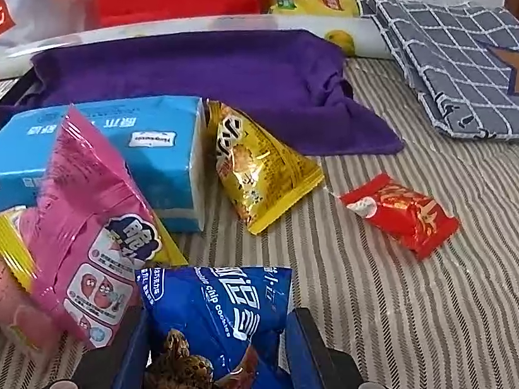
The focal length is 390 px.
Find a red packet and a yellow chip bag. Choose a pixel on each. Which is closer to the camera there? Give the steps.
Red packet: pixel (401, 212), depth ≈ 21.5 cm
Yellow chip bag: pixel (264, 178), depth ≈ 24.1 cm
Comparison: 21.5 < 24.1
Closer to the camera: red packet
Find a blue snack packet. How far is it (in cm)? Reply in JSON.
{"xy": [215, 380], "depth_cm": 10.3}
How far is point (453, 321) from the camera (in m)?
0.184
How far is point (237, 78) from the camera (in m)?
0.390
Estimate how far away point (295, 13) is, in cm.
45.9
